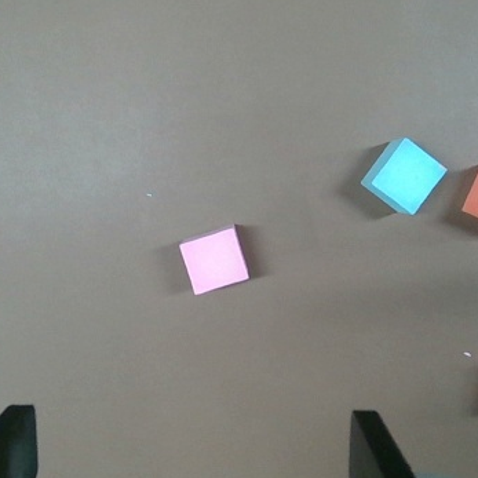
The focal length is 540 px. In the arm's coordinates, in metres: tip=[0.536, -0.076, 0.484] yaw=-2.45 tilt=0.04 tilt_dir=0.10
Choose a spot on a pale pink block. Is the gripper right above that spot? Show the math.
Pale pink block: pixel (212, 256)
Going straight down, the gripper lands at: (231, 267)
Error right in the picture ≈ -0.020 m
Error up in the picture ≈ 0.012 m
Picture right, in the arm's axes = (cos(yaw), sin(yaw)) = (cos(-2.45), sin(-2.45)) = (-0.770, -0.638)
Picture up, in the arm's axes = (-sin(yaw), cos(yaw)) = (0.638, -0.770)
Move = error right × picture right + error up × picture up = -0.020 × (-0.770, -0.638) + 0.012 × (0.638, -0.770) = (0.023, 0.004) m
Target = tip + move = (0.536, -0.076) + (0.023, 0.004) = (0.559, -0.072) m
Distance to move = √(0.023² + 0.004²) = 0.023 m
Lined up (within 0.02 m)? 0.023 ≥ 0.02, so no
